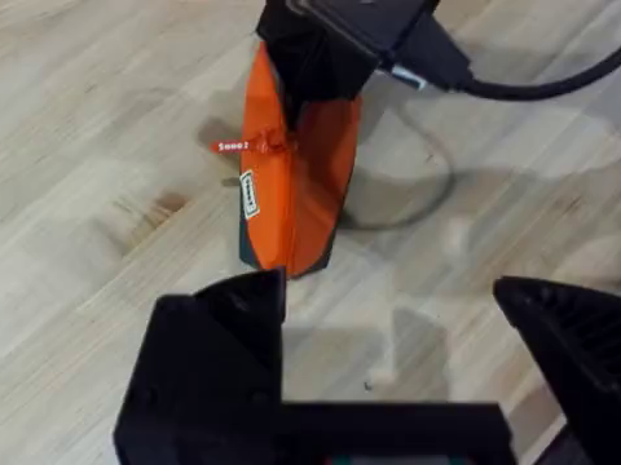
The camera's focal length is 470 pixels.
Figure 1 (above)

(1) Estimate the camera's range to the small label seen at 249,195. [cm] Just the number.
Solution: 36
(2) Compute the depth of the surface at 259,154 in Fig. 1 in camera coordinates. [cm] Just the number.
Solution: 35
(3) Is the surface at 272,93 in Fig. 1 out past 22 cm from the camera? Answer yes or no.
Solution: Yes
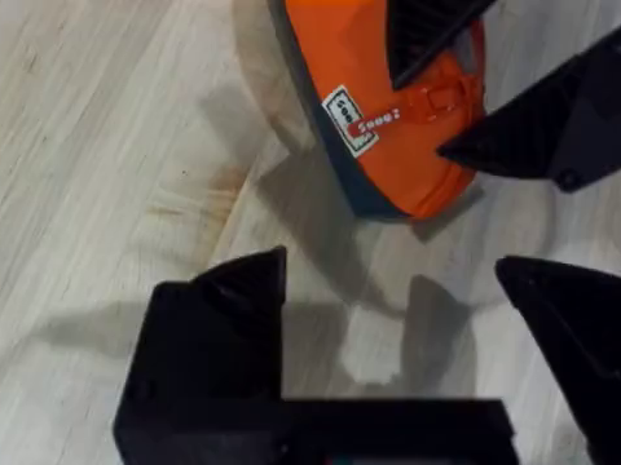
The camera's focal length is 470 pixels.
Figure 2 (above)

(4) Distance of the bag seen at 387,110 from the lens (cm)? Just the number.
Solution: 25
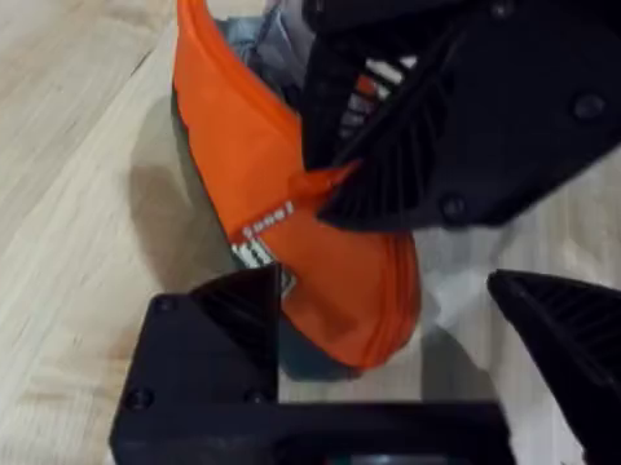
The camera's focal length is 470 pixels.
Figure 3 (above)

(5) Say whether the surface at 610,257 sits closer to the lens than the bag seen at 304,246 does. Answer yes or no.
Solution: No
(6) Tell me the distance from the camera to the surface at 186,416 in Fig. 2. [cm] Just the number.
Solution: 12
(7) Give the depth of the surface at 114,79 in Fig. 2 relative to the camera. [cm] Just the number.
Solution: 30
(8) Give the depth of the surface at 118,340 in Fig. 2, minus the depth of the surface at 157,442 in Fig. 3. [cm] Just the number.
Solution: 14
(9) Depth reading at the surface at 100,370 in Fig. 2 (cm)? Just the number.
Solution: 25
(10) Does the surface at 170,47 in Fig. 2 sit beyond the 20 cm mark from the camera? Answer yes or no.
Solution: Yes
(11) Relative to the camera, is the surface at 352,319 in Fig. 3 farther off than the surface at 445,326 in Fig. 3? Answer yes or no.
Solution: No
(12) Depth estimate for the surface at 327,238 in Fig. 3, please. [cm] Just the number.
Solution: 20
